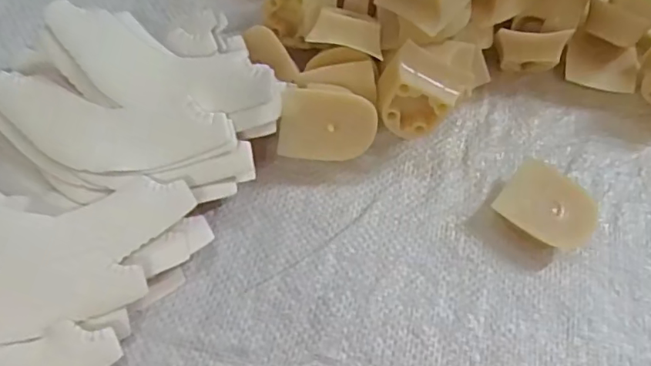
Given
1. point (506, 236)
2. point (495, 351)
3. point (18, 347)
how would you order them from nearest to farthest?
point (18, 347), point (495, 351), point (506, 236)

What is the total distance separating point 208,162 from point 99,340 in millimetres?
91

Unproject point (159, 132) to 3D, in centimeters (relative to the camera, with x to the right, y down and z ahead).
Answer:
(-7.7, -2.3, 25.2)

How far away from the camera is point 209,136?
25.3 cm

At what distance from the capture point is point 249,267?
26.8 cm

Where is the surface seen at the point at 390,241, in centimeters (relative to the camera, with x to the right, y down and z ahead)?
(3.4, 3.0, 28.0)

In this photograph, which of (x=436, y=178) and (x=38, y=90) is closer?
(x=38, y=90)

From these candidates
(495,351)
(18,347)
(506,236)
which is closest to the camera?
(18,347)

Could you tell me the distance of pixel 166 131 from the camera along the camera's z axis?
0.252m

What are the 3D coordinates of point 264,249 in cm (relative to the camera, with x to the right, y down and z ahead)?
(-3.1, 3.3, 27.3)

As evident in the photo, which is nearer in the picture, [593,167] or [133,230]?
[133,230]

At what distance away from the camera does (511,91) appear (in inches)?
12.91

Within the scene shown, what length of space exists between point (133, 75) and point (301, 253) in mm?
118

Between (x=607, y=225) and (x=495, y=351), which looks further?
(x=607, y=225)

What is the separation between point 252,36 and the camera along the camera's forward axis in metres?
0.276

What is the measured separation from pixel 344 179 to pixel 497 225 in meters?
0.084

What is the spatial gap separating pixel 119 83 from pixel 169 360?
0.427 ft

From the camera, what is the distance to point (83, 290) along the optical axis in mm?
240

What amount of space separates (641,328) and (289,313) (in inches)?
6.83

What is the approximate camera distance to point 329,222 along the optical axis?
28.2cm

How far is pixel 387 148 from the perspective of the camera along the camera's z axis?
0.305 meters

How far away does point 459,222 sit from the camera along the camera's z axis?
286 millimetres

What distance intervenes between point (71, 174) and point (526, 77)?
10.33 inches
